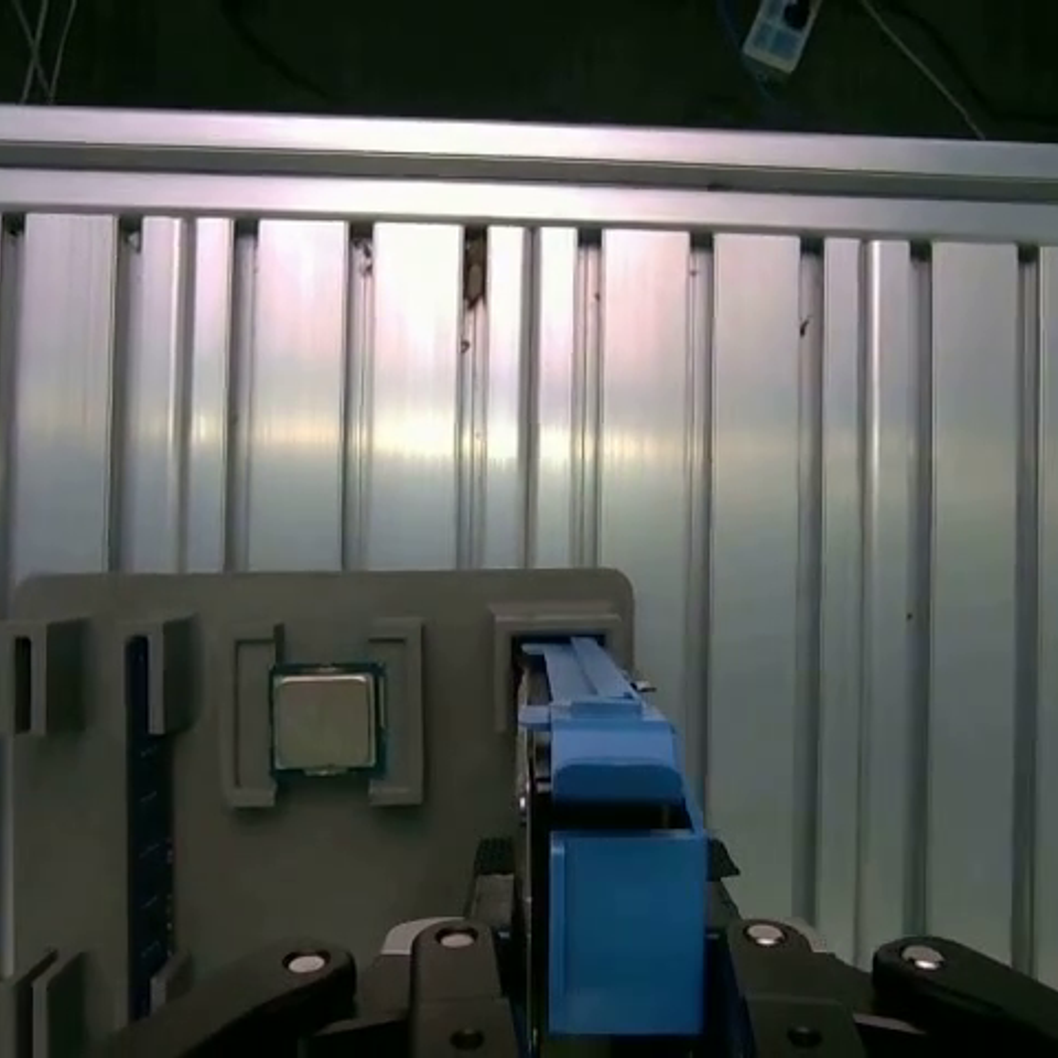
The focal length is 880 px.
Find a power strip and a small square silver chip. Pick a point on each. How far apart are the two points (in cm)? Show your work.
Power strip: at (776, 49), depth: about 114.9 cm
Small square silver chip: at (320, 710), depth: about 28.0 cm
Offset across the image: about 80.2 cm
Depth offset = 114.9 - 28.0 = 86.9 cm
Distance = sqrt(offset across the image^2 + depth offset^2) = sqrt(80.2^2 + 86.9^2) = 118.3 cm
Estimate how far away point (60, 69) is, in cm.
112.2
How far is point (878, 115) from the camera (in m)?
1.167
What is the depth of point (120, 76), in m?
1.123
